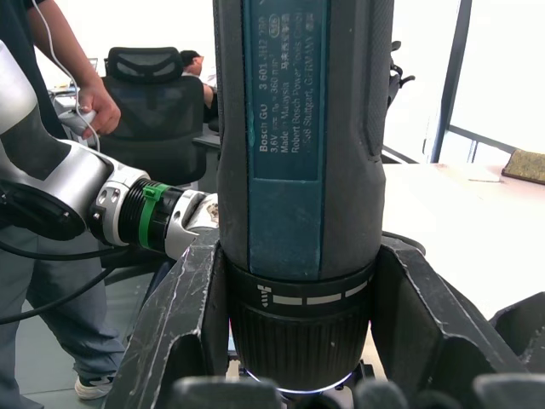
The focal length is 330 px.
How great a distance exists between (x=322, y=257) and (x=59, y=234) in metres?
0.239

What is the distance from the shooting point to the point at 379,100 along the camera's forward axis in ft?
0.206

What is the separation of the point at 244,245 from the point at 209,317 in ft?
0.053

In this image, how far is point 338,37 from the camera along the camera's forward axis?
5.7 cm

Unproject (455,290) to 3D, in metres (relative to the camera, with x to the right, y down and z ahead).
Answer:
(0.036, 0.017, 0.065)

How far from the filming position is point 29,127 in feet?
0.708

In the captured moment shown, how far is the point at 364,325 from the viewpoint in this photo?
0.272 ft

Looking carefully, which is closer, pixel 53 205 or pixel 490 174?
pixel 53 205

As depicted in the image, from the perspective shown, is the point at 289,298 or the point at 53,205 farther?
the point at 53,205

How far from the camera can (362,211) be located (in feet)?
0.217

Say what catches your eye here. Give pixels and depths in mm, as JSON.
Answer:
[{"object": "person", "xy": [71, 54], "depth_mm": 711}]

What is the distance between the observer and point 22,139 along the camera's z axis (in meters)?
0.214

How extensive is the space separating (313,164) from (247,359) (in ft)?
0.185

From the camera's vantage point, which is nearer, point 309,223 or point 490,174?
point 309,223

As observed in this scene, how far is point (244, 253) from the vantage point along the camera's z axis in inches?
2.77

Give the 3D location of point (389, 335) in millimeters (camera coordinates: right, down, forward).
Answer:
(26, 30, 74)

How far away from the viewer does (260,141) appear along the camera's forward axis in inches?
2.47
